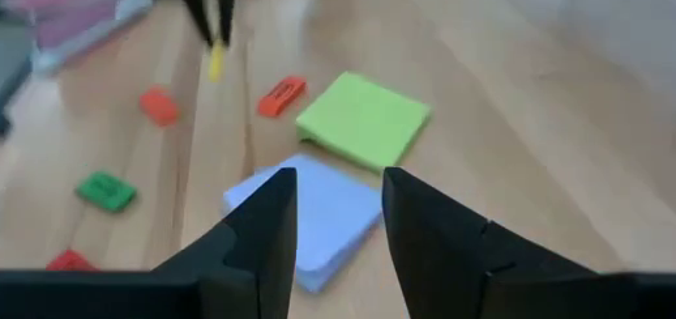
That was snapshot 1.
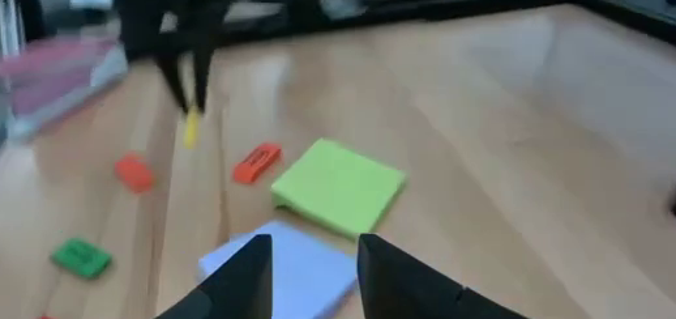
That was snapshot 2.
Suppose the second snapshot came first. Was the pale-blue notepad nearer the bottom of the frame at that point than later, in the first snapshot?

Yes.

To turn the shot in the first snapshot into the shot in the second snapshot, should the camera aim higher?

Yes.

